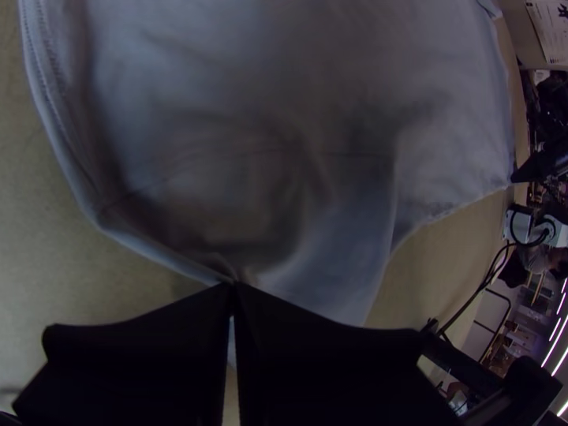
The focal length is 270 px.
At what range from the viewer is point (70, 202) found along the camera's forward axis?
85 millimetres

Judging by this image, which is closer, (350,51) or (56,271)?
(56,271)

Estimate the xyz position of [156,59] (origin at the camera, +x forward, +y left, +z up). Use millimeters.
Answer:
(89, 49, 64)

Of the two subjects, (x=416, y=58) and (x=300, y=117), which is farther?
(x=416, y=58)

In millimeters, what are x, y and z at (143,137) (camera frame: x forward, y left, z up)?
(95, 55, 31)

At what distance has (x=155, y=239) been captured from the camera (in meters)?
0.104

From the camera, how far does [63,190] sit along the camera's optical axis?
0.272ft

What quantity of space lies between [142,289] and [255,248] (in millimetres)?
57

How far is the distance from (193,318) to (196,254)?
5.6 cm

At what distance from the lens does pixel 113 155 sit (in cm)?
9.1

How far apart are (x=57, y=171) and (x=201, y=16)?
9.2 centimetres

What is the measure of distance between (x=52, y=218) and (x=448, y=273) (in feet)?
1.121

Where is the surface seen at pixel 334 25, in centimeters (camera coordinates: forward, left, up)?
(12.9, -3.4, 10.7)

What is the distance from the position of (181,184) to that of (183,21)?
7.4 cm

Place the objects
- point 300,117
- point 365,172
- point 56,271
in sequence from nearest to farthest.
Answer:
point 56,271, point 300,117, point 365,172

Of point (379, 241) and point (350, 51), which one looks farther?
point (379, 241)

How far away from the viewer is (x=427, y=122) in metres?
0.183

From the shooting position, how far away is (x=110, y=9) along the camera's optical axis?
0.236ft

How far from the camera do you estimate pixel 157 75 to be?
0.091 m

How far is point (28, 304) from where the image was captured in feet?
0.260

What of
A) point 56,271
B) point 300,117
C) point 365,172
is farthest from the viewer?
point 365,172

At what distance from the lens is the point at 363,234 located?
6.30 inches
